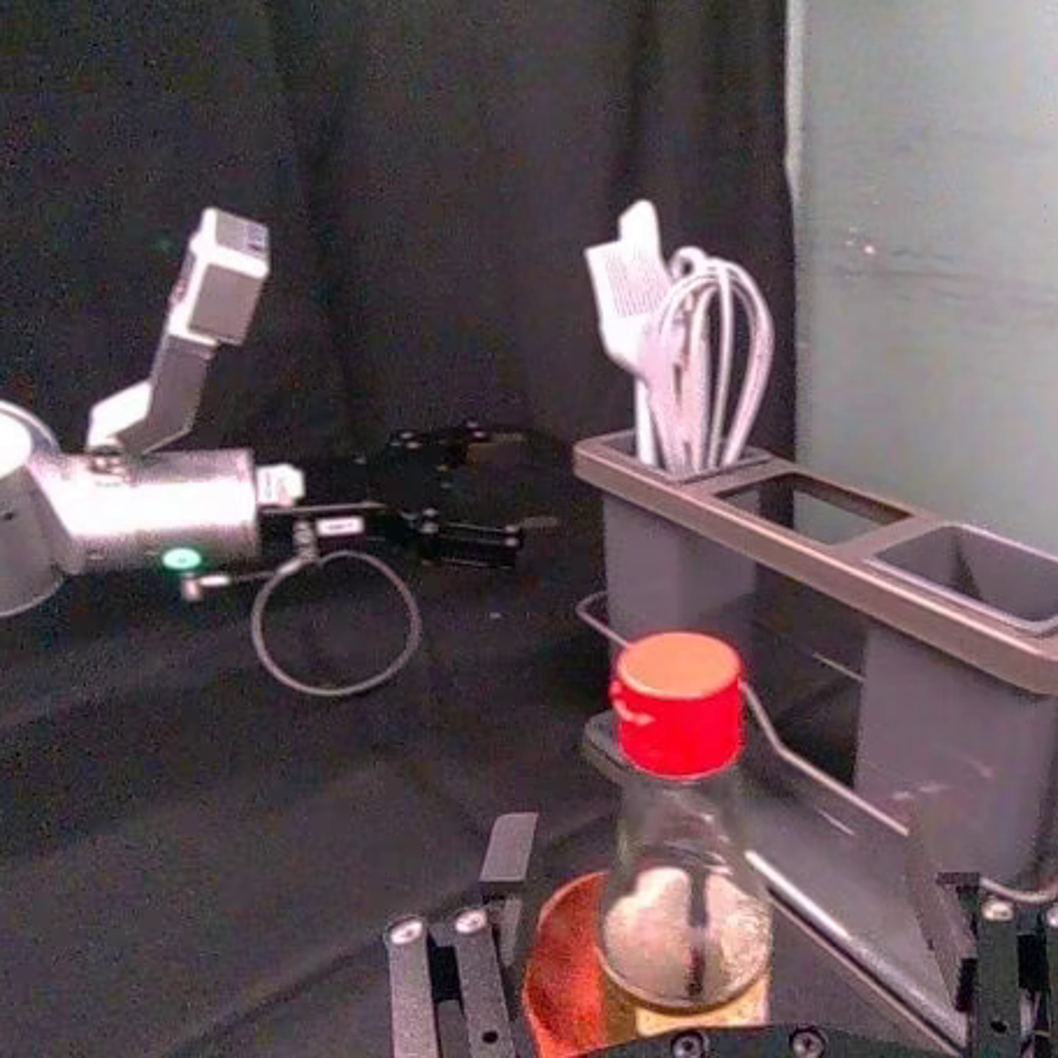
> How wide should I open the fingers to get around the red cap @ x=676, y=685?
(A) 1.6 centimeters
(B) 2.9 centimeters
B
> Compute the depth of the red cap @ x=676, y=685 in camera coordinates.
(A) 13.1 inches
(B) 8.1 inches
B
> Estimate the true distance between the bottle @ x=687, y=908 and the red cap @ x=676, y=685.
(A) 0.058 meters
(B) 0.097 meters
A
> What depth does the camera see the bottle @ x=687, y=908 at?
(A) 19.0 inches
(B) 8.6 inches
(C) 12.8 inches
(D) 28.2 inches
B
